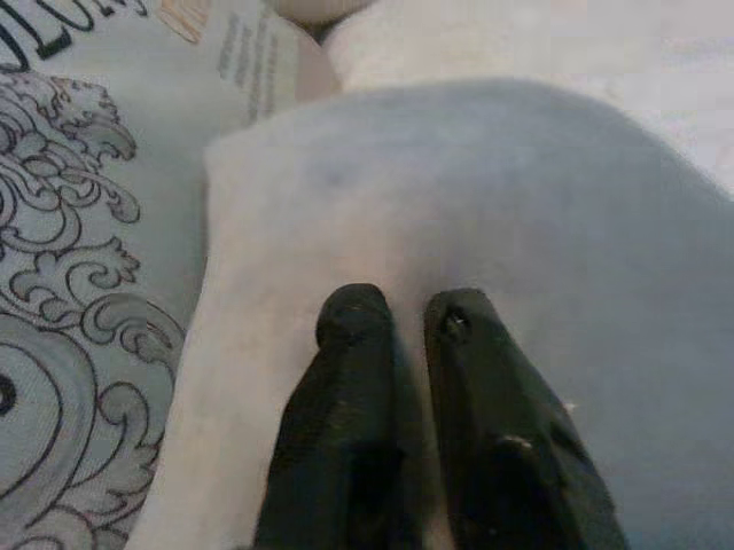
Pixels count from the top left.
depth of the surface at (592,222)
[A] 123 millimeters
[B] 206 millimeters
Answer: A
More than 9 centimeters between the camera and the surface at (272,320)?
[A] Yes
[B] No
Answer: A
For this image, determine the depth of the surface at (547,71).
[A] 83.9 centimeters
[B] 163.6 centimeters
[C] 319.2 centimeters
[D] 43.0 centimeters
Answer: D
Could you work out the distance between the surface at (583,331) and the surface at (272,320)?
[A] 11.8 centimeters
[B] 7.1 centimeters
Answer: B
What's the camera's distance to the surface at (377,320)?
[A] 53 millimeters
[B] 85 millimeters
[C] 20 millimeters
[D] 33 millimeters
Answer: B
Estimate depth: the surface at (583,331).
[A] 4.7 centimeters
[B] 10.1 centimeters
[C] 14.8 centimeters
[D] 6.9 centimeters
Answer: B
